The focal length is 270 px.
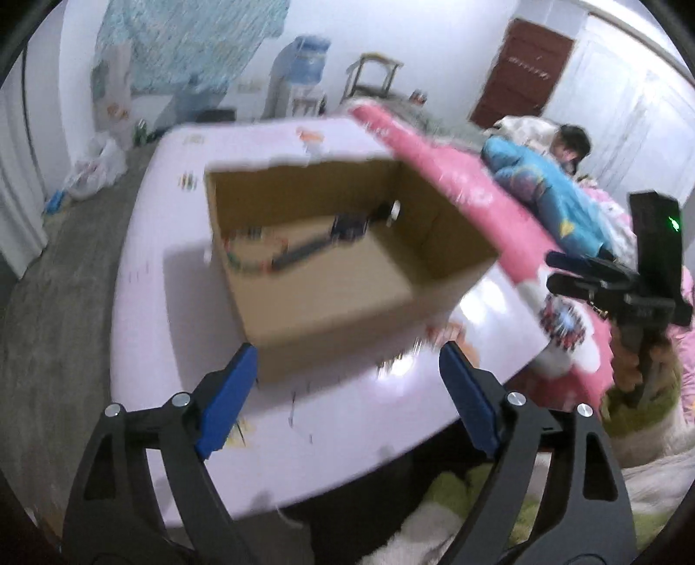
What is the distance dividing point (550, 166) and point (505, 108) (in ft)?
7.480

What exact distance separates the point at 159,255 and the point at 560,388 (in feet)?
2.259

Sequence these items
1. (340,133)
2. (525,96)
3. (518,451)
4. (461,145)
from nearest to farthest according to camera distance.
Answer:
(518,451) → (340,133) → (461,145) → (525,96)

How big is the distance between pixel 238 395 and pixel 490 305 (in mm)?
397

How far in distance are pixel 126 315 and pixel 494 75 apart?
3.543m

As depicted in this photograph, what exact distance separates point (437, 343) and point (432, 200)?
20.5 cm

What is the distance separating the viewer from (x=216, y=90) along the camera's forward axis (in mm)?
1369

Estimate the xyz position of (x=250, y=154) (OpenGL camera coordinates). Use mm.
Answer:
(-215, 265, -509)

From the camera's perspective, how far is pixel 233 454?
188mm

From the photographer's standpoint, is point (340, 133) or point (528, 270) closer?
point (528, 270)

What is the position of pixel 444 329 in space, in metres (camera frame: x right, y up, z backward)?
(0.129, -0.072, -0.342)

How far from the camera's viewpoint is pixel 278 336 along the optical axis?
6.50 inches

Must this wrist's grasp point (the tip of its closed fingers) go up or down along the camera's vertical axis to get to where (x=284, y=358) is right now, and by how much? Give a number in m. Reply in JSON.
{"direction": "down", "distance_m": 0.030}

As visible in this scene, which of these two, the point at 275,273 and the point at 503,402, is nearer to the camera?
the point at 503,402

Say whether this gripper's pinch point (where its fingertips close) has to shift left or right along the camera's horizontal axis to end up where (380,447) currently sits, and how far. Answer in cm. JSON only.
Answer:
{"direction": "right", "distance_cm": 3.1}

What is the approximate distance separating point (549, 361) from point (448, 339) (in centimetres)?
24.3

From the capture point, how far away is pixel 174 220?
1.104ft

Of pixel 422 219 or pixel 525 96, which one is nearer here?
pixel 422 219

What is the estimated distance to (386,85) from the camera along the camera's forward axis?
1898 mm

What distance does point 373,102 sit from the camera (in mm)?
833

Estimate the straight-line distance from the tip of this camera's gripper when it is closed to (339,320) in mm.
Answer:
57

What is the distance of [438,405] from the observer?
27.2 cm

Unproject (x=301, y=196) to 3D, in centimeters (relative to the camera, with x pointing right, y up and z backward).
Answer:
(-6.6, 11.1, -35.5)

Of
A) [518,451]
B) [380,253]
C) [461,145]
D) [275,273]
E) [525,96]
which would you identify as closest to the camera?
[518,451]

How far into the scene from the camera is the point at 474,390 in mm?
80

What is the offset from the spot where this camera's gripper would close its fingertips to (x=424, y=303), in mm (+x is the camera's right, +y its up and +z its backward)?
(75, 8, -128)

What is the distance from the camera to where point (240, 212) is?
0.320 meters
